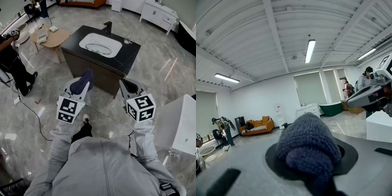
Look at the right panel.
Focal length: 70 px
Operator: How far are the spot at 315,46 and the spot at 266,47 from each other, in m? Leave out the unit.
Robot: 1.63
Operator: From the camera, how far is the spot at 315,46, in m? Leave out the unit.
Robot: 1.99
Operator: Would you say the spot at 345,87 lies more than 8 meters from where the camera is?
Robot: no
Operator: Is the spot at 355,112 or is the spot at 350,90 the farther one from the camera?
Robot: spot at 350,90
